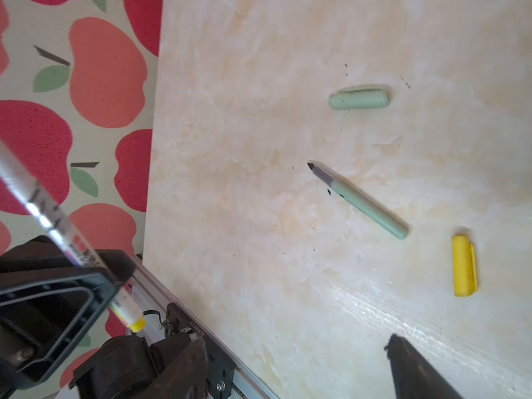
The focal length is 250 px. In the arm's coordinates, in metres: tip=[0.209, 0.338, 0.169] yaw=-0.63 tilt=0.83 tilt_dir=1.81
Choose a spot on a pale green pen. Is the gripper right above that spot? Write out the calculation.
Pale green pen: pixel (361, 203)
Spot straight below the gripper: (408, 276)
Offset right in the image ≈ -0.037 m
Offset up in the image ≈ 0.061 m
Image right, in the arm's axes = (cos(yaw), sin(yaw)) = (cos(-0.63), sin(-0.63)) = (0.808, -0.589)
Image up, in the arm's axes = (-sin(yaw), cos(yaw)) = (0.589, 0.808)
Move = offset right · image right + offset up · image up = -0.037 · (0.808, -0.589) + 0.061 · (0.589, 0.808) = (0.006, 0.071) m
Target = tip + move = (0.209, 0.338) + (0.006, 0.071) = (0.215, 0.409) m
Length of the move = √(0.006² + 0.071²) = 0.071 m
Lined up (within 0.02 m)? 0.071 ≥ 0.02, so no
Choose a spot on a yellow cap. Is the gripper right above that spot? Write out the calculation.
Yellow cap: pixel (464, 250)
Spot straight below the gripper: (408, 276)
Offset right in the image ≈ 0.042 m
Offset up in the image ≈ 0.026 m
Image right, in the arm's axes = (cos(yaw), sin(yaw)) = (cos(-0.63), sin(-0.63)) = (0.808, -0.589)
Image up, in the arm's axes = (-sin(yaw), cos(yaw)) = (0.589, 0.808)
Move = offset right · image right + offset up · image up = 0.042 · (0.808, -0.589) + 0.026 · (0.589, 0.808) = (0.049, -0.004) m
Target = tip + move = (0.209, 0.338) + (0.049, -0.004) = (0.258, 0.334) m
Length of the move = √(0.049² + (-0.004)²) = 0.049 m
Lined up (within 0.02 m)? 0.049 ≥ 0.02, so no
